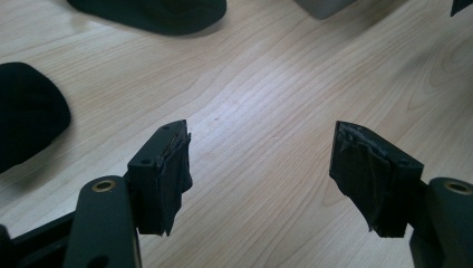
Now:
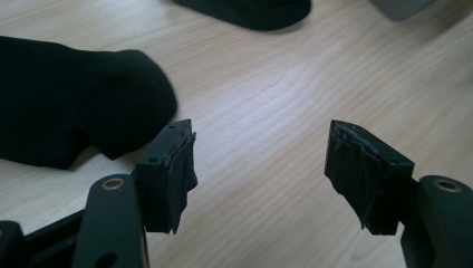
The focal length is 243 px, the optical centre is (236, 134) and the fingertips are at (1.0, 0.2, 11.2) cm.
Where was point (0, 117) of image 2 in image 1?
out of view
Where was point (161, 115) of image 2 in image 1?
[41, 133]
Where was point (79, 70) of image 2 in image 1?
out of view
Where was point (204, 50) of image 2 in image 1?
[108, 59]
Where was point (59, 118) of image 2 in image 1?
out of view
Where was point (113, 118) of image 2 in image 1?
out of view
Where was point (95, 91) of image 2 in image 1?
out of view
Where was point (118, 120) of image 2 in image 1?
out of view
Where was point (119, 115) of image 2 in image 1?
out of view
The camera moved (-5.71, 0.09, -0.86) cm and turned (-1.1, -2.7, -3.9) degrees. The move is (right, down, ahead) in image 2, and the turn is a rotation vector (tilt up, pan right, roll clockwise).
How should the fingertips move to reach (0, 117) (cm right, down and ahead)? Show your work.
Match in image 1: out of view, so can't triangulate
Estimated depth ≈ 14.2 cm
Right of the camera = (x − centre x) × depth ÷ focal length = (0 − 236) × 14.2 ÷ 243 = -13.8 cm
Down from the camera = (y − centre y) × depth ÷ focal length = (117 − 134) × 14.2 ÷ 243 = -1.0 cm
Offset = (right, down, depth) − fingertips = (-13.8, -1.0, 14.2) − (1.0, 0.2, 11.2) = (-14.8, -1.2, 3.0) cm
Would the fingertips close on that exact spot? no
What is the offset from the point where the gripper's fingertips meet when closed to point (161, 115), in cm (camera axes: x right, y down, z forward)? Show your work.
Match in image 1: (41, 133)
Lens distortion: small
Without the rotation = (41, 133) rotated by (1.1, 2.7, 3.9) degrees = (60, 116)
Disparity in x = 60 − 161 = -101 px
Pixels from centre = 60 − 236 = -176 px
Depth = (focal length × move right − pixels from centre × move ahead) ÷ disparity = (243 × (-5.71) − (-176) × (-0.86)) ÷ (-101) = (-1387.53 − 151.36) ÷ (-101) = -1538.89 ÷ (-101) = 15.2 cm
Right of the camera = (x − centre x) × depth ÷ focal length = (161 − 236) × 15.2 ÷ 243 = -4.7 cm
Down from the camera = (y − centre y) × depth ÷ focal length = (115 − 134) × 15.2 ÷ 243 = -1.2 cm
Offset = (right, down, depth) − fingertips = (-4.7, -1.2, 15.2) − (1.0, 0.2, 11.2) = (-5.7, -1.4, 4.0) cm
Would the fingertips close on that exact spot? no
